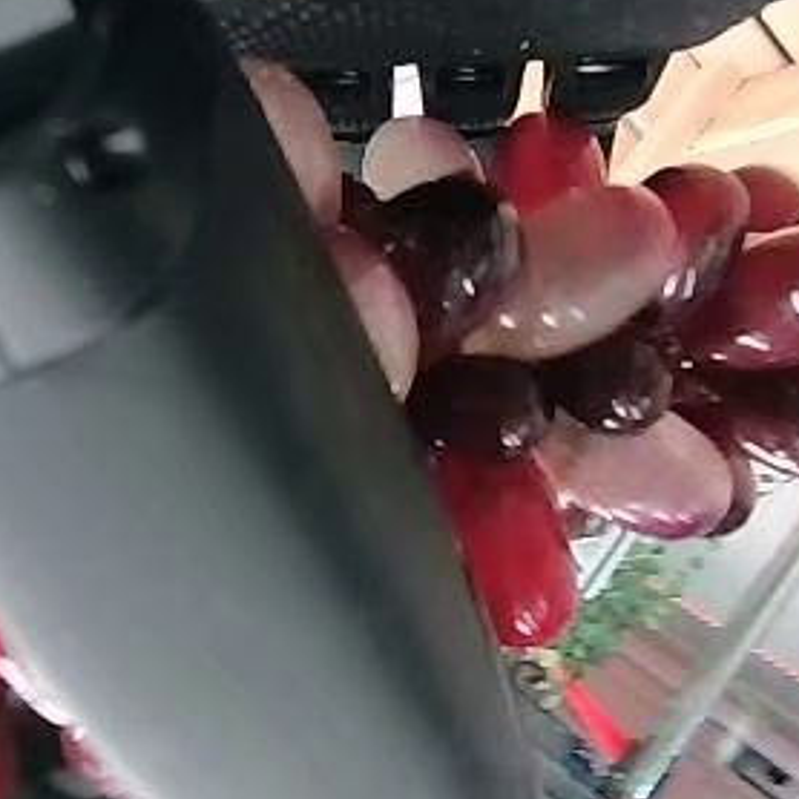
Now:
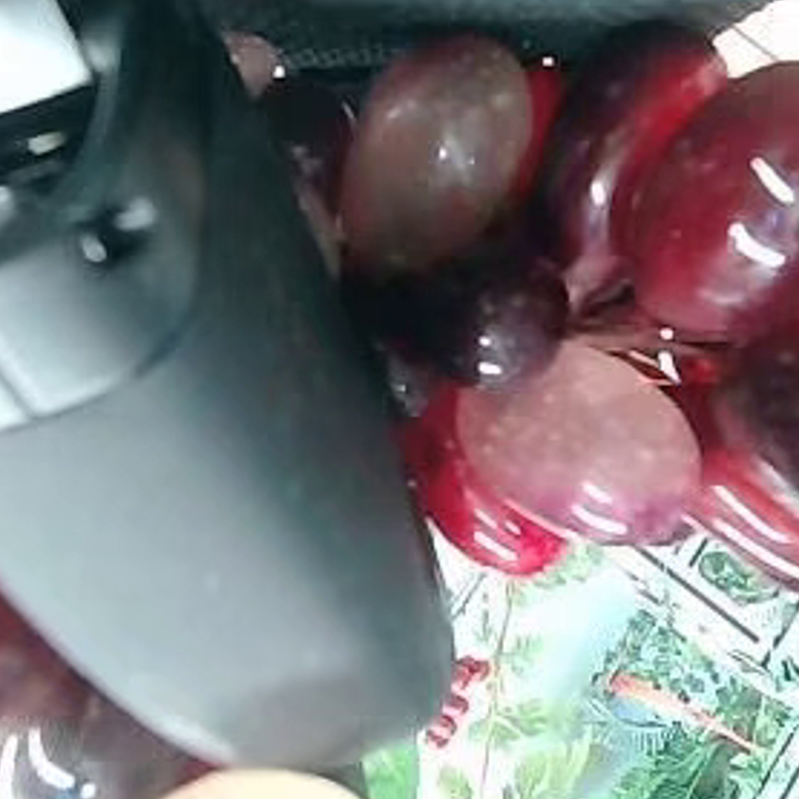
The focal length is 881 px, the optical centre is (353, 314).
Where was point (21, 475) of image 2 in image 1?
moved
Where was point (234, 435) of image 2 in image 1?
moved
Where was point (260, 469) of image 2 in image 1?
moved
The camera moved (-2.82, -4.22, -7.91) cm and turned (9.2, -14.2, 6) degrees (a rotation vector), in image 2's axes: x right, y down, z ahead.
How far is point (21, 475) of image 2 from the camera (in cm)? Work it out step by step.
In image 1: it moved, so can't triangulate
Depth by eye ≈ 6.0 cm
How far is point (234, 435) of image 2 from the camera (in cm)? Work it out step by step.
In image 1: it moved, so can't triangulate
Depth by eye ≈ 6.3 cm
